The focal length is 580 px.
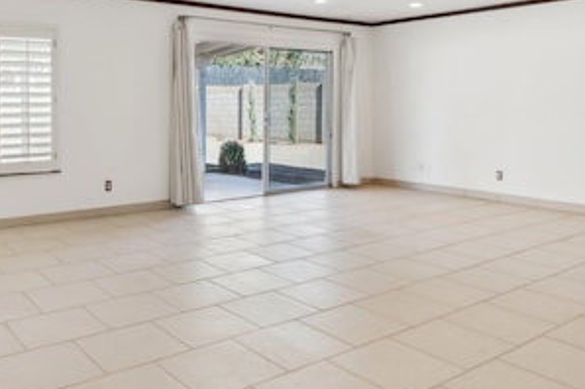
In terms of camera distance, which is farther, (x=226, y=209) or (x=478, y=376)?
(x=226, y=209)

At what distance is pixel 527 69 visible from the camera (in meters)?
7.52

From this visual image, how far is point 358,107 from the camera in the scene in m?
9.11

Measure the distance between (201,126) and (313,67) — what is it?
7.44 ft

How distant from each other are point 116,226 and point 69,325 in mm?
2626

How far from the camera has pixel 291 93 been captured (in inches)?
330

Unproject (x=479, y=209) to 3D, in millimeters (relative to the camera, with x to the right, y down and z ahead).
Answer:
(2240, 130, 7564)

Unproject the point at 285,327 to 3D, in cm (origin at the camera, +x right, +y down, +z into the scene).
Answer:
(-7, 76, 358)

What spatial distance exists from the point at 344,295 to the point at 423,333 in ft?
2.29

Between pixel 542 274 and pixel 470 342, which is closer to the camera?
pixel 470 342

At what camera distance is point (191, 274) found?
14.8 ft

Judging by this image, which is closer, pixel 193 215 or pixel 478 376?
pixel 478 376

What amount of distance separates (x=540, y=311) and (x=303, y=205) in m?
3.83

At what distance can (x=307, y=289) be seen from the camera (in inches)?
168

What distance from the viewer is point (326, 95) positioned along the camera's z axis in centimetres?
884

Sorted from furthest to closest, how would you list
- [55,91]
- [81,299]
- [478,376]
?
1. [55,91]
2. [81,299]
3. [478,376]

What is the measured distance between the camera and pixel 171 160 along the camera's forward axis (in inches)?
271

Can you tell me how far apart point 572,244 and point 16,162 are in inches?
214

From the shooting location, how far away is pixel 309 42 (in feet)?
27.2

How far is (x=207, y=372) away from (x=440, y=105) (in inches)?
255

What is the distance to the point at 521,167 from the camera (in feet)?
25.6

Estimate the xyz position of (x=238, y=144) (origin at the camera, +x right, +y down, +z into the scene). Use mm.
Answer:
(-807, -737, 8255)

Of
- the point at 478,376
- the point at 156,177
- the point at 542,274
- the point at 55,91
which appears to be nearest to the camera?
the point at 478,376
